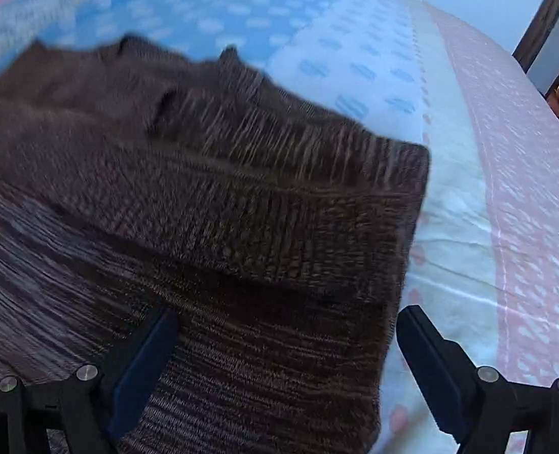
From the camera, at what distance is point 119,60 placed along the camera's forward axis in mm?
215

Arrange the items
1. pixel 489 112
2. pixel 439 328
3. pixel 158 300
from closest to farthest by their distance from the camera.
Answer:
pixel 158 300, pixel 439 328, pixel 489 112

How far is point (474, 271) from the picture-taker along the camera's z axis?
0.172m

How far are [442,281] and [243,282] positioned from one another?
0.117 meters

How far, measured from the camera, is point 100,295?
118mm

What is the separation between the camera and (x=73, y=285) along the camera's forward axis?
11.7 centimetres

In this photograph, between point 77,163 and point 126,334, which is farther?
point 77,163

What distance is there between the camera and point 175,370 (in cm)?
10.9

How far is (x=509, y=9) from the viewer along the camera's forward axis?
1.197 m

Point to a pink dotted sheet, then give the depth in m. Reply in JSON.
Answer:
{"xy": [536, 199], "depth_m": 0.239}

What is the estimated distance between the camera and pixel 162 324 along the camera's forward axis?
0.094 meters

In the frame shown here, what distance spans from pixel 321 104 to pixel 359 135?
60 millimetres

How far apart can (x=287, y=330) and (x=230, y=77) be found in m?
0.167

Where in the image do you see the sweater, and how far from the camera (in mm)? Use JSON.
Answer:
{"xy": [201, 199], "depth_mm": 143}

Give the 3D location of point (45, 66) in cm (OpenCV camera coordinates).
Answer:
(-23.9, -16.2, 21.7)

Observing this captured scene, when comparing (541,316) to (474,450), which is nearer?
(474,450)

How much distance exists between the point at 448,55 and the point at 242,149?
47.6cm

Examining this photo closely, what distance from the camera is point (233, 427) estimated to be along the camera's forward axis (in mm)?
100

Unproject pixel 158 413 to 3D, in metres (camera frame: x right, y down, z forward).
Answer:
(-0.047, 0.072, 0.099)
